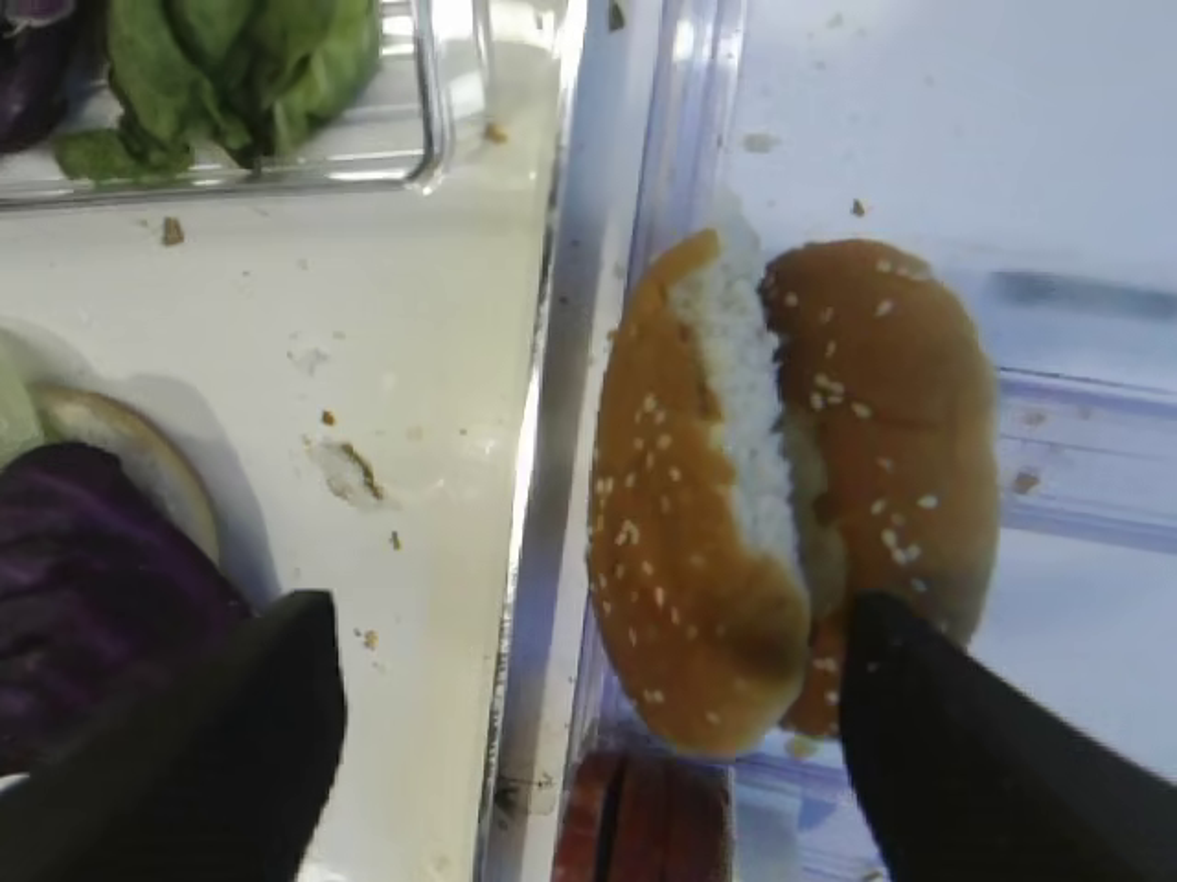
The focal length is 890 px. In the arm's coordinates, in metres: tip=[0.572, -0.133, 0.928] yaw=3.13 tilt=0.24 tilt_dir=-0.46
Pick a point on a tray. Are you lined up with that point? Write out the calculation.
Tray: pixel (418, 118)
Where the gripper would land: (624, 580)
Gap right in the picture ~ -0.064 m
Gap up in the picture ~ 0.073 m
Picture right, in the arm's axes = (cos(yaw), sin(yaw)) = (cos(3.13), sin(3.13)) = (-1.000, 0.012)
Picture up, in the arm's axes = (-sin(yaw), cos(yaw)) = (-0.012, -1.000)
Move = gap right * picture right + gap up * picture up = -0.064 * (-1.000, 0.012) + 0.073 * (-0.012, -1.000) = (0.063, -0.074) m
Goal = tip + move = (0.572, -0.133) + (0.063, -0.074) = (0.635, -0.207) m
Distance to move = sqrt(0.063**2 + (-0.074)**2) = 0.097 m
Lined up (within 0.02 m)? 0.097 >= 0.02, so no
